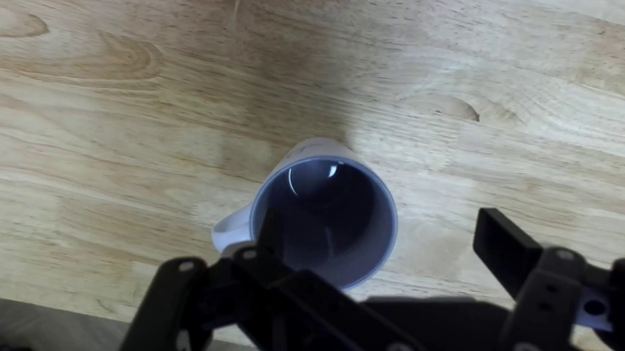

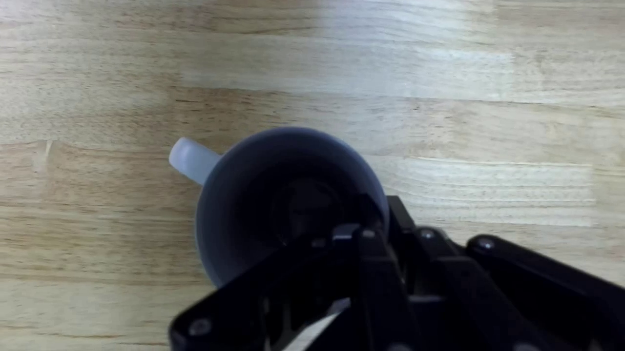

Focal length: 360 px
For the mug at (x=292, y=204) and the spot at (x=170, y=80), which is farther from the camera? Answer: the spot at (x=170, y=80)
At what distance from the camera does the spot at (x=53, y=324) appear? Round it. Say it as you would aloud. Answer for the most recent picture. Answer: twenty-seven centimetres
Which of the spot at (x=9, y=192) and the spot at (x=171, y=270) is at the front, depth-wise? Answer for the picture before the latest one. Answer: the spot at (x=171, y=270)
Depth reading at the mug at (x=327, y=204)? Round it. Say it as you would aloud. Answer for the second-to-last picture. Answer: thirty-two centimetres
